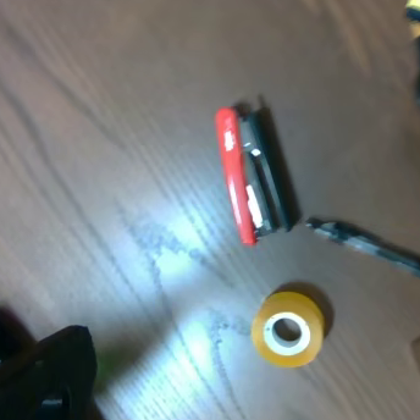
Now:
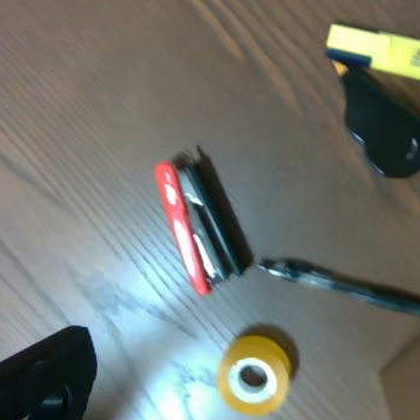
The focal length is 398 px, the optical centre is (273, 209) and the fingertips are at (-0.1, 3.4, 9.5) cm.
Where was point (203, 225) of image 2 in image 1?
[257, 176]
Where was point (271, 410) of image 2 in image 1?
[301, 365]
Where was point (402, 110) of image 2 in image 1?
out of view
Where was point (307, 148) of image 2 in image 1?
[371, 110]
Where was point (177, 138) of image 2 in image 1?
[240, 85]
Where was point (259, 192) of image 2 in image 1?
[316, 149]
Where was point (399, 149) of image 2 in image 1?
out of view
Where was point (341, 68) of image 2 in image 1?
out of view
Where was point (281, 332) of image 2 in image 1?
[319, 291]
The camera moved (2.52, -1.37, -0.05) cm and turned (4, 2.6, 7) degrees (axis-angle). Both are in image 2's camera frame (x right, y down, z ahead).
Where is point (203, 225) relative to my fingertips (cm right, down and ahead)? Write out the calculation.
Match in image 1: (257, 176)
Lens distortion: small
Without the rotation = (257, 176) rotated by (-4, -2.6, -7) degrees = (237, 207)
Shift in x = 237 - 203 = 34 px
Pixels from centre = 237 - 273 = -36 px
Depth = (focal length × move right - pixels from centre × move ahead) / shift = (398 × 2.52 - (-36) × (-0.05)) / 34 = (1002.96 - 1.8) / 34 = 1001.16 / 34 = 29.4 cm
Right of the camera = (x - centre x) × depth / focal length = (203 - 273) × 29.4 / 398 = -5.2 cm
Down from the camera = (y - centre y) × depth / focal length = (225 - 209) × 29.4 / 398 = 1.2 cm
Offset = (right, down, depth) - fingertips = (-5.2, 1.2, 29.4) - (-0.1, 3.4, 9.5) = (-5.1, -2.2, 19.9) cm
Between the fingers? no
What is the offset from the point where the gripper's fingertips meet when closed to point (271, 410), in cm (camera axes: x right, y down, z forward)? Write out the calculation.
Match in image 1: (301, 365)
Lens distortion: small
Without the rotation = (301, 365) rotated by (-4, -2.6, -7) degrees = (305, 394)
Shift in x = 305 - 271 = 34 px
Pixels from centre = 305 - 273 = 32 px
Depth = (focal length × move right - pixels from centre × move ahead) / shift = (398 × 2.52 - 32 × (-0.05)) / 34 = (1002.96 - (-1.6)) / 34 = 1004.56 / 34 = 29.5 cm
Right of the camera ≈ -0.1 cm
Down from the camera ≈ 15.1 cm
Offset = (right, down, depth) - fingertips = (-0.1, 15.1, 29.5) - (-0.1, 3.4, 9.5) = (0.0, 11.7, 20.0) cm
Between the fingers? no
